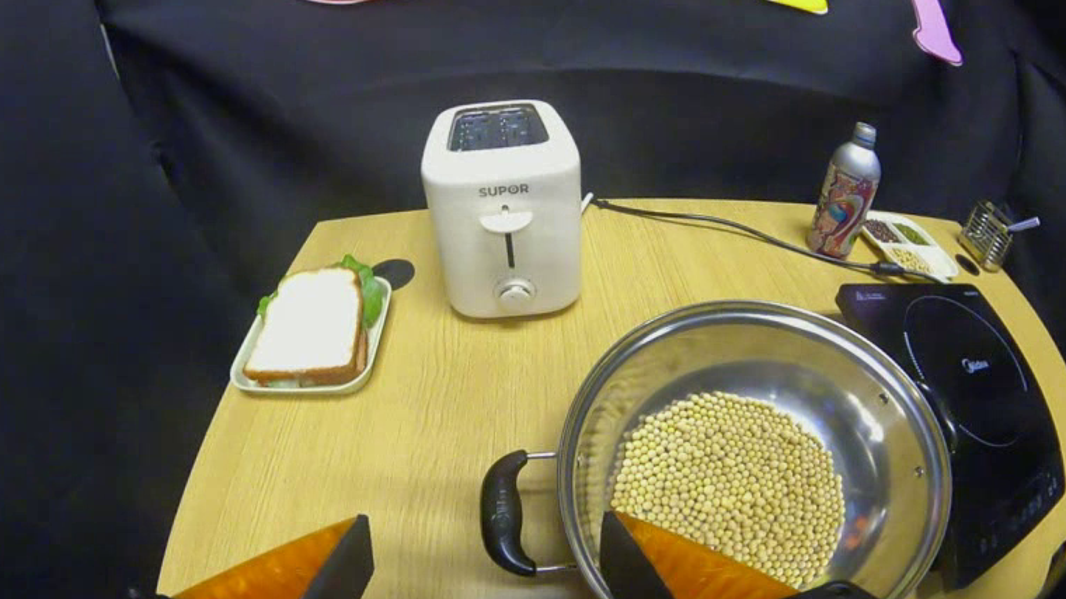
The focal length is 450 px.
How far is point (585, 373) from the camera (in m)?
0.318
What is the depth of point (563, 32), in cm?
40.0
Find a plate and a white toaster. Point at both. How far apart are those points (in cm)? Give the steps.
Plate: at (246, 385), depth ≈ 30.9 cm
White toaster: at (501, 153), depth ≈ 28.3 cm
Offset in the image plane ≈ 27.0 cm
Depth offset = 30.9 − 28.3 = 2.6 cm
Distance = √(offset in the image plane² + depth offset²) = √(27.0² + 2.6²) = 27.1 cm
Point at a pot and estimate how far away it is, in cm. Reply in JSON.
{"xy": [756, 350], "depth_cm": 25.6}
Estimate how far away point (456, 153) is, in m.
0.290
